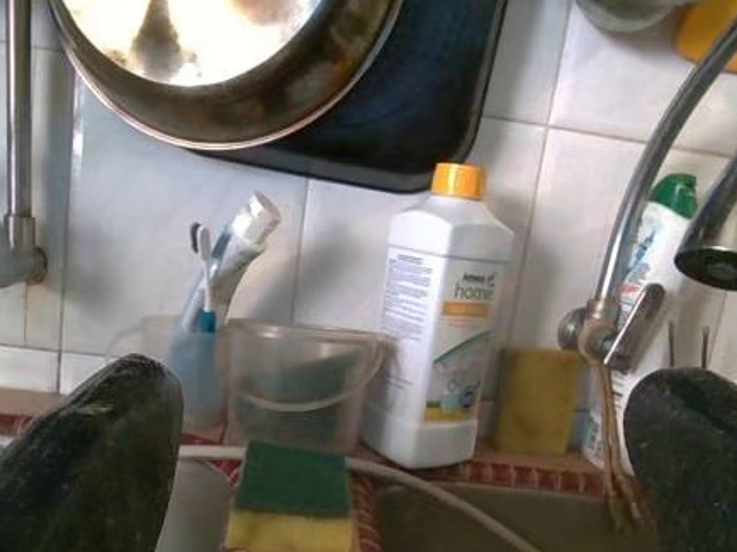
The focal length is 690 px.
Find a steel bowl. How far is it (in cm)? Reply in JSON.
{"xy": [218, 53], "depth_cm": 46.6}
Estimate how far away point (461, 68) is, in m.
0.512
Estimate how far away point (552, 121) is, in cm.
57.6
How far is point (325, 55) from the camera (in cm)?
47.3
